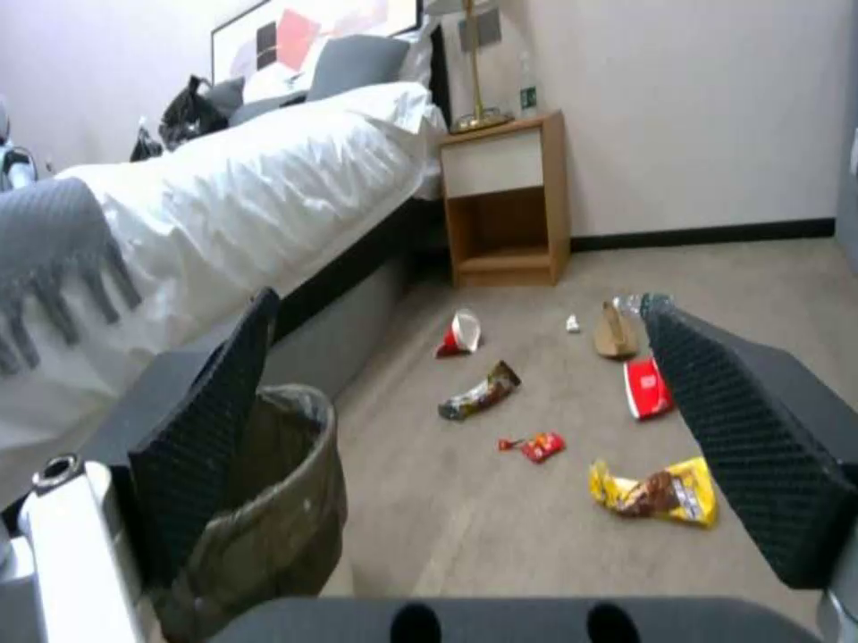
How about the wooden nightstand, does it exceed 110cm across? Return JSON.
=> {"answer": false}
Between the yellow wrapper and the wooden nightstand, which is further from where the shot was taken? Return JSON.
=> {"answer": "wooden nightstand"}
